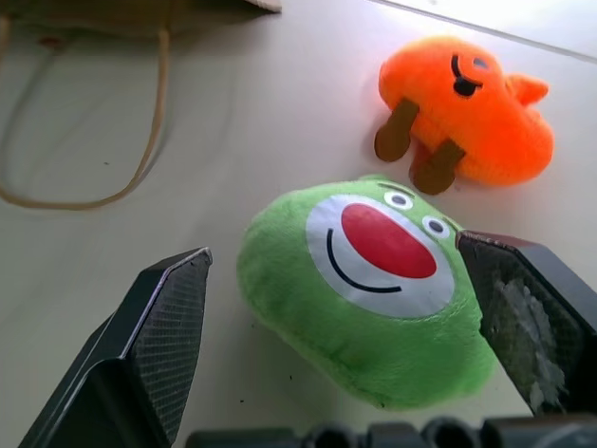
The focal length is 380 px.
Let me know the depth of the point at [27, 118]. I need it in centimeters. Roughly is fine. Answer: Roughly 19 cm.
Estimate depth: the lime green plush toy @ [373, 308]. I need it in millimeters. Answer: About 112 mm.
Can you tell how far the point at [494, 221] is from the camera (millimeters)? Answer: Looks like 192 mm.
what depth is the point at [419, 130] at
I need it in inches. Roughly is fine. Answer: About 8 in from the camera.
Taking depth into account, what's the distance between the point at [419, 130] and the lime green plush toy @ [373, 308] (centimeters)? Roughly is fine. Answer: Just about 12 cm.
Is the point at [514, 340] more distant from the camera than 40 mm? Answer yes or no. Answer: yes
